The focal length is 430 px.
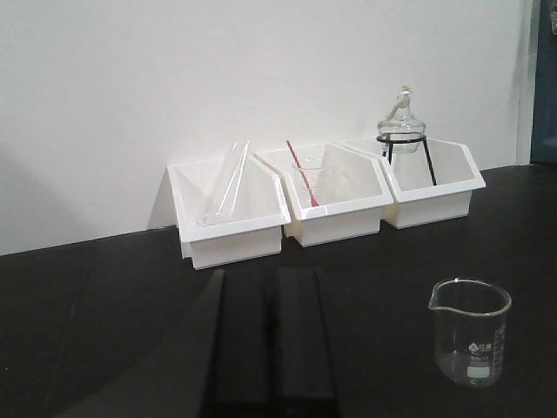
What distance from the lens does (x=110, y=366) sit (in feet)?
1.385

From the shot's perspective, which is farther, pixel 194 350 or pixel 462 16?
pixel 462 16

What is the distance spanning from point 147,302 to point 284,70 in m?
0.466

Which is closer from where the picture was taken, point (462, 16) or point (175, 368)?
point (175, 368)

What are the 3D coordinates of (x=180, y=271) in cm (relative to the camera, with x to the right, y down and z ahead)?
(-12.5, 11.5, 60.6)

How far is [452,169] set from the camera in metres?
0.716

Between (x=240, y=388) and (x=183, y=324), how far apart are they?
21 millimetres

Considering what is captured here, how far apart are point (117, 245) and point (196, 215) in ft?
0.455

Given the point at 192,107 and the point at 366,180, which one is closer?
the point at 366,180

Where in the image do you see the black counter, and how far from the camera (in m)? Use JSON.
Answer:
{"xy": [104, 313], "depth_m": 0.517}

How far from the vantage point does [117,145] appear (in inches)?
28.73

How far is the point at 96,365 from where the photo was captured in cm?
42.5

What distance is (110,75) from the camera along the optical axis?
2.297ft

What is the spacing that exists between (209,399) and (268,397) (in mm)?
12

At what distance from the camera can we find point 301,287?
0.103m

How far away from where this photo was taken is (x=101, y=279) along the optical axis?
60.4cm

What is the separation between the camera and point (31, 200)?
71.6cm

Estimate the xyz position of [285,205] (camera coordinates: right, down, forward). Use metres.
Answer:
(0.022, 0.023, 0.605)
